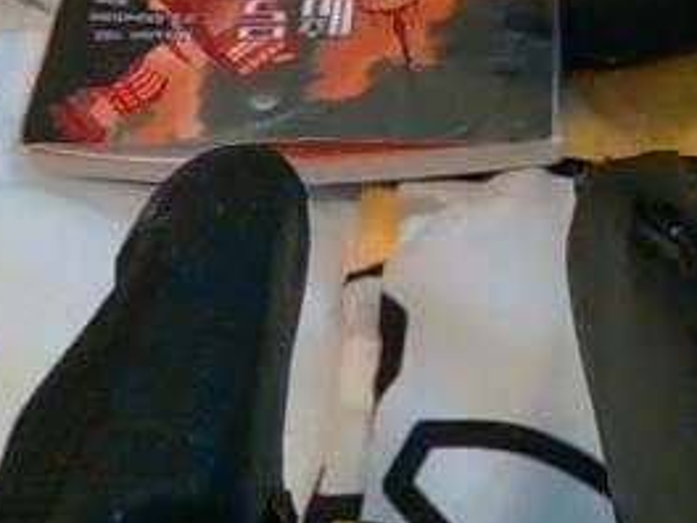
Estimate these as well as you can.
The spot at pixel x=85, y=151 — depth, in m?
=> I'd say 0.284 meters.
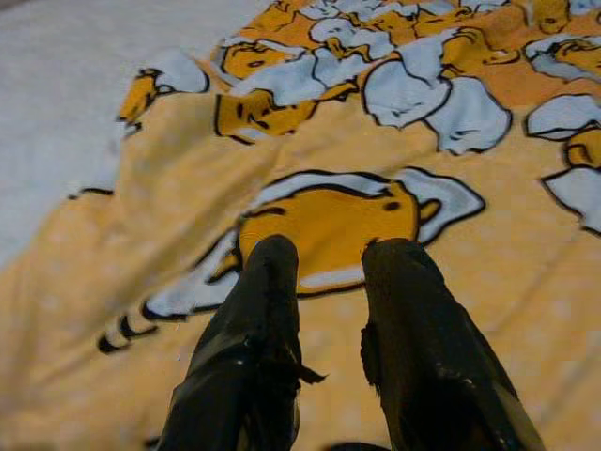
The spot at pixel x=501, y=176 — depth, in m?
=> I'd say 0.323 meters.
